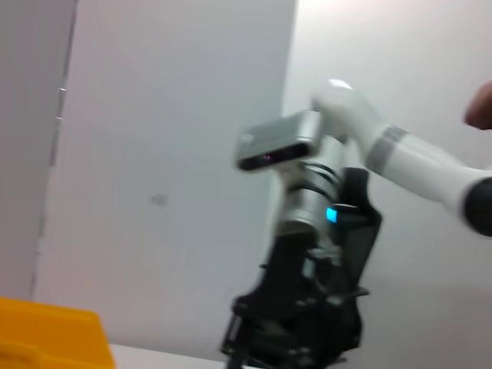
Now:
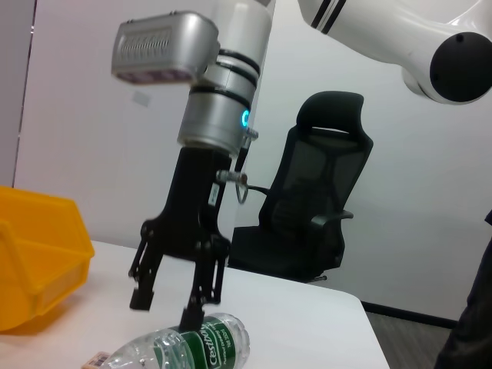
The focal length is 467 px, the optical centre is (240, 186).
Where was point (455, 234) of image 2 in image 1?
[475, 305]
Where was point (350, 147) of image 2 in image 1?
[360, 221]
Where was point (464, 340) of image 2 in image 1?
out of view
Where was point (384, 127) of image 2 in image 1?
[391, 199]
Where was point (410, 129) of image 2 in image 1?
[417, 200]
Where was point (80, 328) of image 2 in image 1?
out of view
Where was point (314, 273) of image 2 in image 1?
[334, 356]
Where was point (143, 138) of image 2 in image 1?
[160, 237]
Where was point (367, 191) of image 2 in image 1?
[381, 264]
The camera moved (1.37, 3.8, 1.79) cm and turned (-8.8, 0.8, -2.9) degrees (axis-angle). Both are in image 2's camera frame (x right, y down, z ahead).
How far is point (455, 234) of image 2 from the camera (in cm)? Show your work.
Match in image 1: (475, 305)
Lens distortion: small
Without the rotation = (475, 305) rotated by (8.8, -0.8, 2.9) degrees = (456, 241)
Shift in y = 241 − 234 = 7 px, too small to triangulate
Estimated depth ≈ 265.6 cm
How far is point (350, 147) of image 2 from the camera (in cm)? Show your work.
Match in image 1: (360, 221)
Lens distortion: small
Without the rotation = (360, 221) rotated by (8.8, -0.8, 2.9) degrees = (353, 155)
Shift in y = 155 − 147 = 8 px, too small to triangulate
Estimated depth ≈ 225.8 cm
